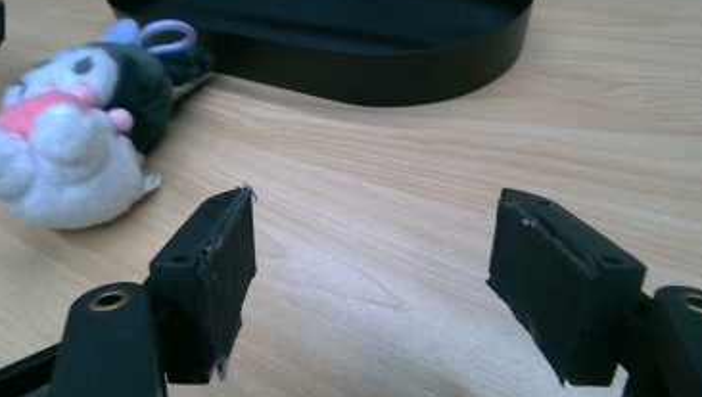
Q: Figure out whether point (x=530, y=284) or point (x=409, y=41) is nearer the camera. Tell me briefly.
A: Point (x=530, y=284), by the look of it.
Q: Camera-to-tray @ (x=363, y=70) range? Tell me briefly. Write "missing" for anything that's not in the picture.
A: Roughly 8.0in.
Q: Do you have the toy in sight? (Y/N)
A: Y.
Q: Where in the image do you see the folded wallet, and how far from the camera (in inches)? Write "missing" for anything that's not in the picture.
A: missing
